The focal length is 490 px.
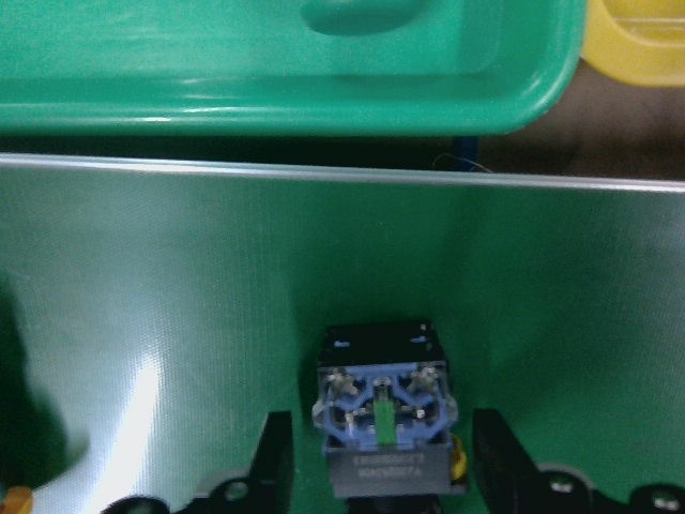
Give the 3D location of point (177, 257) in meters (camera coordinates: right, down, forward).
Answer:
(-0.052, 0.001, 0.149)

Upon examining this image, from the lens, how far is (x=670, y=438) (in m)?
0.161

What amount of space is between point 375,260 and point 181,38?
0.387 ft

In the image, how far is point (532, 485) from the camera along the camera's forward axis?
0.364 ft

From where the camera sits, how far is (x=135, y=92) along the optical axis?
0.181 metres

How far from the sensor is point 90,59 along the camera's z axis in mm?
191

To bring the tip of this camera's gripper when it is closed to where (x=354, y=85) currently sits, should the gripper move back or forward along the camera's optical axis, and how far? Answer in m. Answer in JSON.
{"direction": "forward", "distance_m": 0.023}

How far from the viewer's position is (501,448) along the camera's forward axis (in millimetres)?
129

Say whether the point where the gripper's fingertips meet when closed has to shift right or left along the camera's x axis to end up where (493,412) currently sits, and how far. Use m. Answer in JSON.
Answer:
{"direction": "right", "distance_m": 0.033}

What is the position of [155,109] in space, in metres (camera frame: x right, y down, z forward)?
(-0.068, -0.051, 0.174)

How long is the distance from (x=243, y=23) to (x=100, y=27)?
55 millimetres

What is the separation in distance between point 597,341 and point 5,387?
19.2 centimetres

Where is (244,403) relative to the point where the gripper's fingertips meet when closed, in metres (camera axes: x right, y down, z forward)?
(-0.045, -0.011, 0.003)

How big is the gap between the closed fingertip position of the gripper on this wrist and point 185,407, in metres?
0.066

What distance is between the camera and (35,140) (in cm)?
18.8

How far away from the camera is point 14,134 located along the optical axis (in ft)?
0.594

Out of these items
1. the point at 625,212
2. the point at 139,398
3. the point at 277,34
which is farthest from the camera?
the point at 277,34

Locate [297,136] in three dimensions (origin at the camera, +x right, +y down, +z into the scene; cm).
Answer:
(-2.0, -4.5, 19.2)

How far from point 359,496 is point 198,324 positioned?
71 millimetres

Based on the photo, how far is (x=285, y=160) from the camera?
7.80 inches

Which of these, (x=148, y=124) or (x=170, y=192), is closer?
(x=170, y=192)

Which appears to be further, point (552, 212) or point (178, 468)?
point (178, 468)

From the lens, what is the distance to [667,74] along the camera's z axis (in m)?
0.164

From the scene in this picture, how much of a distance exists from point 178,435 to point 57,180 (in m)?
0.090

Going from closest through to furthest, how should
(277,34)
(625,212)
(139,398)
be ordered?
(625,212)
(139,398)
(277,34)

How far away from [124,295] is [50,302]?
2.4 centimetres
